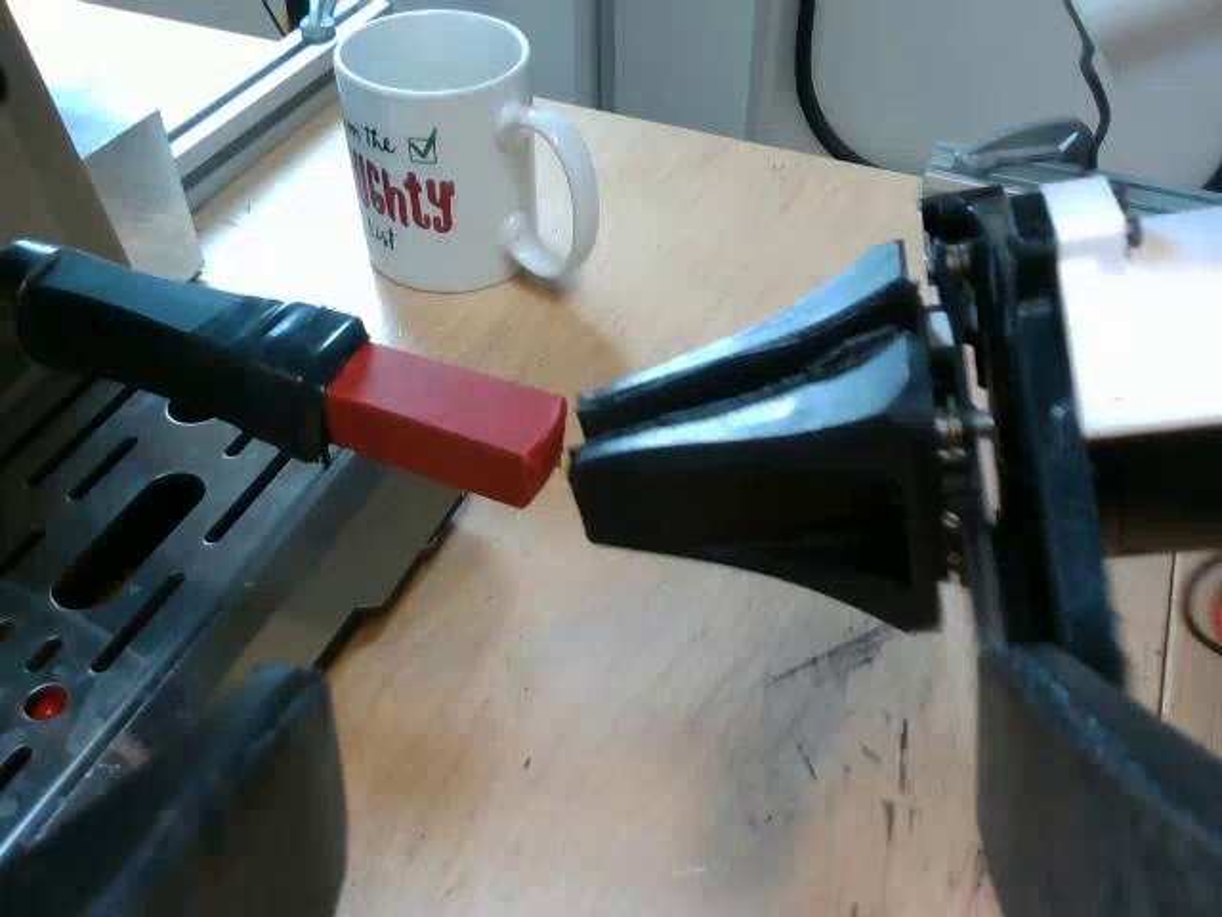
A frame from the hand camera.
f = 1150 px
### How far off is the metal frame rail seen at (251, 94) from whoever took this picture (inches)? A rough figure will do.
23 in

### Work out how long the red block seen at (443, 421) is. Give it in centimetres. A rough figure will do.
5 cm

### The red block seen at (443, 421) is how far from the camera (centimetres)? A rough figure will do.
23 cm

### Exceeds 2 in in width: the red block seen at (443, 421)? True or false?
False

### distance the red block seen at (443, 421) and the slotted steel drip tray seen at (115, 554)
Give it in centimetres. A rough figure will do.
16 cm

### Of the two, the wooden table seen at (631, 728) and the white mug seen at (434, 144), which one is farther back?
The white mug

